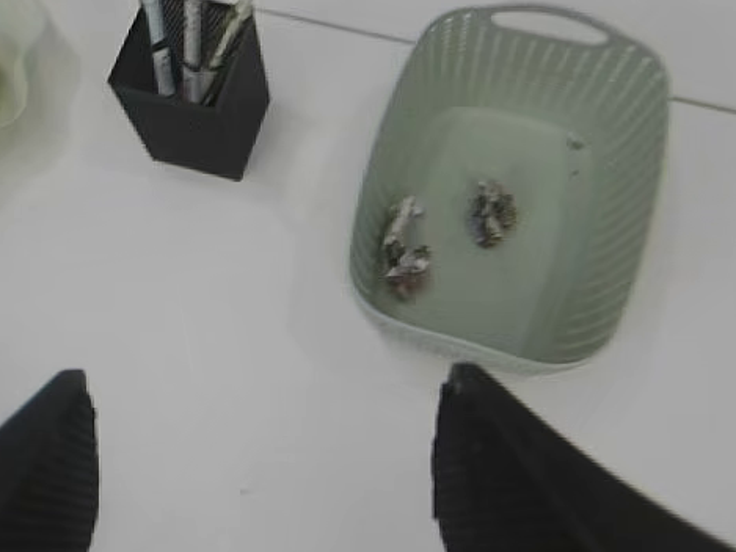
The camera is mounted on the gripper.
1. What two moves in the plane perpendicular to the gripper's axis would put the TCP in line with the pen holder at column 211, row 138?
2.6 cm left / 8.0 cm down
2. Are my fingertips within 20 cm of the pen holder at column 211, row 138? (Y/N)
N
